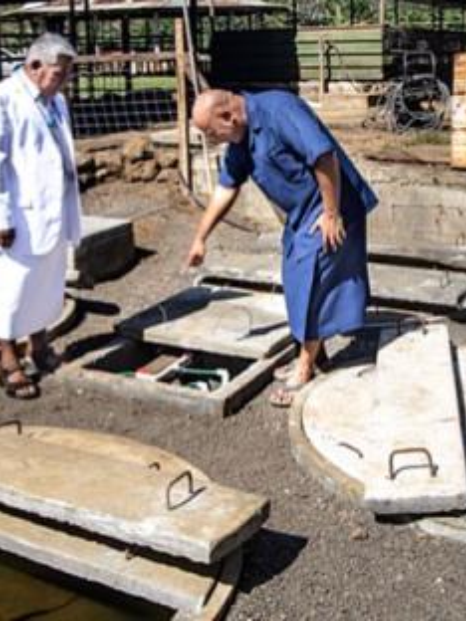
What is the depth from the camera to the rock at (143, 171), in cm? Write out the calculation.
Edges: (122, 173), (159, 169)
Real size parallel to the image plane ≈ 41.6 cm
Size in pixels = √((159 − 122)² + (173 − 169)²) = 37 px
Focal length ≈ 960 px
Distance = focal length × real size / size in pixels = 960 × 41.6 / 37 = 1079.4 cm
